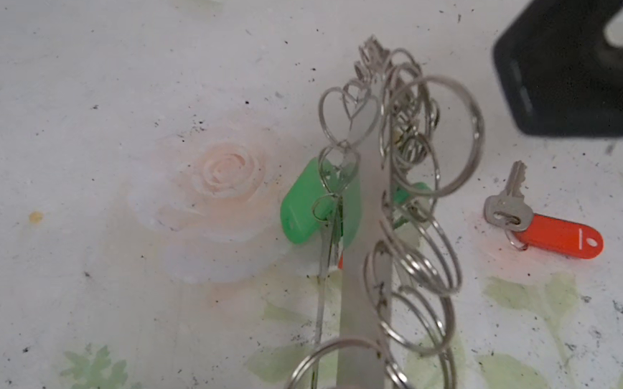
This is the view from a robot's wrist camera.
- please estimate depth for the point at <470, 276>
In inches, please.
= 9.2
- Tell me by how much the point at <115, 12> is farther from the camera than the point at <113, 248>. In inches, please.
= 4.0
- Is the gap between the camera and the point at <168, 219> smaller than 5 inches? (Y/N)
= N
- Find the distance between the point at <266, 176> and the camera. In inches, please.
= 10.3
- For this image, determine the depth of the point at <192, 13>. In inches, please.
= 13.3
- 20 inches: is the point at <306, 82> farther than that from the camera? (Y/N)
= N
